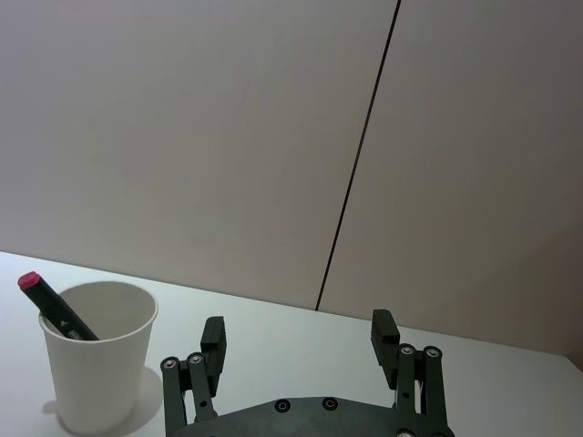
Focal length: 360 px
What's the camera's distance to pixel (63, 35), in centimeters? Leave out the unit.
44.0
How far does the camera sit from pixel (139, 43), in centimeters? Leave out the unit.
44.2
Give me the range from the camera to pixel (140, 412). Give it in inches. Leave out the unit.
13.3
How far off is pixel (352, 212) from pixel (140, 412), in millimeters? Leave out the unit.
346
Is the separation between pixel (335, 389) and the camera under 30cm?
nope
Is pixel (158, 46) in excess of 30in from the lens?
nope
